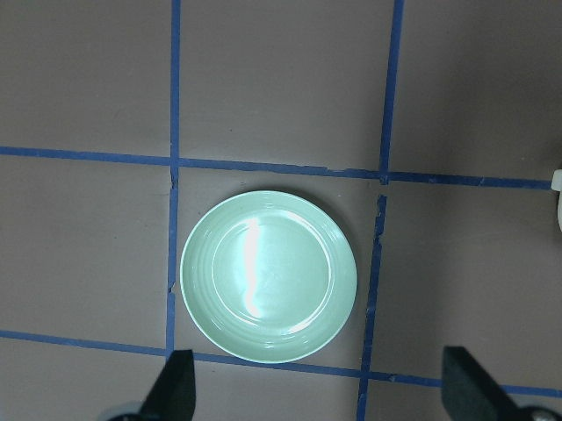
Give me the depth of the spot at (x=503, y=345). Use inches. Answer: The depth is 18.6 inches.
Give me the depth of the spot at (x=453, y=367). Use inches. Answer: The depth is 5.4 inches.
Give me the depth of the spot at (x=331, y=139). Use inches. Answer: The depth is 18.0 inches.
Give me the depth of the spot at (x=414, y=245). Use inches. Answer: The depth is 18.3 inches.
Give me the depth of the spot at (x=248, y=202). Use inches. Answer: The depth is 18.5 inches.
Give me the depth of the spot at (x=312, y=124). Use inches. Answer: The depth is 18.0 inches.
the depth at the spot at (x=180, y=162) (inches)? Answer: Looks like 18.8 inches.
